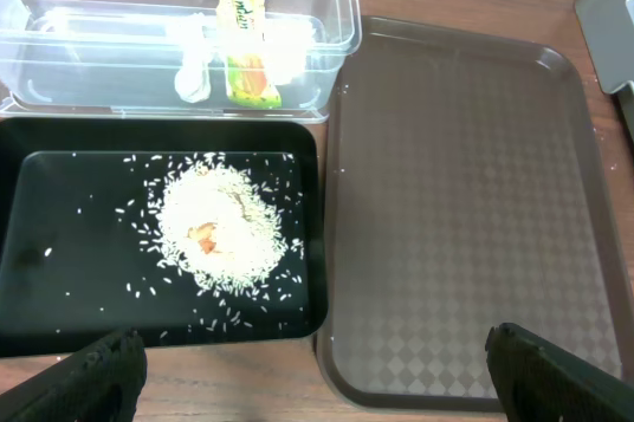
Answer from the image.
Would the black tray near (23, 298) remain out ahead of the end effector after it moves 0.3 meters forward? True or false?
False.

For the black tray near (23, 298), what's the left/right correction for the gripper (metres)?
left 0.228

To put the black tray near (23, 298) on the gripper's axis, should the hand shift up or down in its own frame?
down

